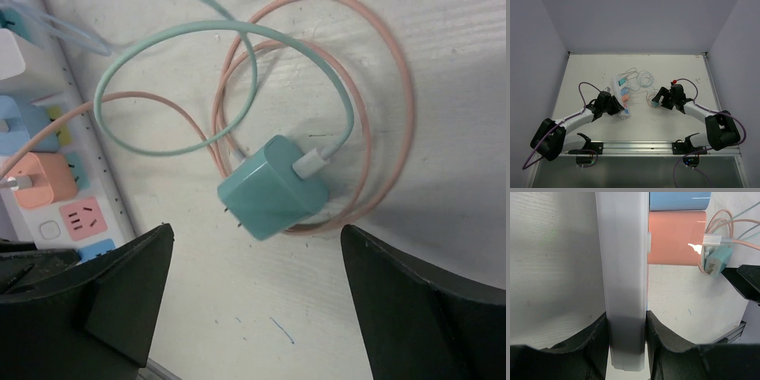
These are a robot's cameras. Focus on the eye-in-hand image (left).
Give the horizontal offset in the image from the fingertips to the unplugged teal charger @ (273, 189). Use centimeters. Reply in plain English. 0.8 cm right to line up with the unplugged teal charger @ (273, 189).
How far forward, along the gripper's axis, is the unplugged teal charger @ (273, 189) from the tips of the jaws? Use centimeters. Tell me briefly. 1.6 cm in the pointing direction.
